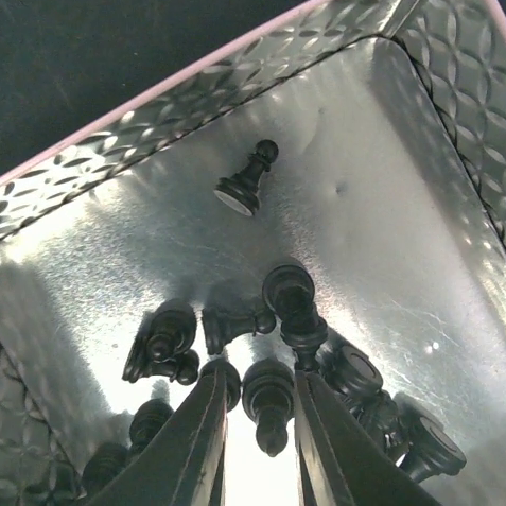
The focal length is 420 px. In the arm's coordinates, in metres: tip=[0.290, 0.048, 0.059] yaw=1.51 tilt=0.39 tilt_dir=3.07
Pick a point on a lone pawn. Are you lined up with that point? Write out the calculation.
Lone pawn: pixel (247, 182)
Where the gripper would land: (258, 341)
Gap right in the image ≈ -0.004 m
Gap up in the image ≈ 0.053 m
Image right, in the arm's axes = (cos(yaw), sin(yaw)) = (cos(1.51), sin(1.51)) = (0.061, 0.998)
Image up, in the arm's axes = (-sin(yaw), cos(yaw)) = (-0.998, 0.061)
Move = gap right × image right + gap up × image up = -0.004 × (0.061, 0.998) + 0.053 × (-0.998, 0.061) = (-0.053, -0.001) m
Goal = tip + move = (0.290, 0.048) + (-0.053, -0.001) = (0.237, 0.047) m
Length of the move = √((-0.053)² + (-0.001)²) = 0.053 m
Lined up (within 0.02 m)? 0.053 ≥ 0.02, so no
